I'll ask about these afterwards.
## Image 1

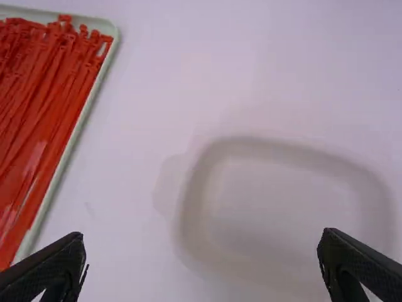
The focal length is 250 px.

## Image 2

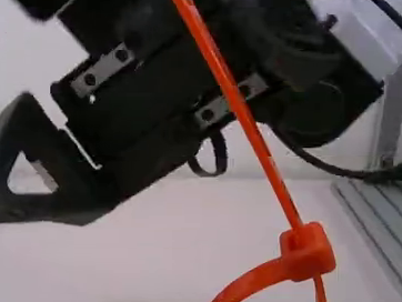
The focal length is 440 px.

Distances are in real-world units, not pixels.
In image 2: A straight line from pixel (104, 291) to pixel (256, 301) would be 0.19 meters long.
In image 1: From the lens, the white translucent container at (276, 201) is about 0.26 meters away.
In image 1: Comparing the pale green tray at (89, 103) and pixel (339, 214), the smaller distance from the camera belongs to pixel (339, 214).
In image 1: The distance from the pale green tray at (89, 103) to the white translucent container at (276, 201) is 0.25 meters.
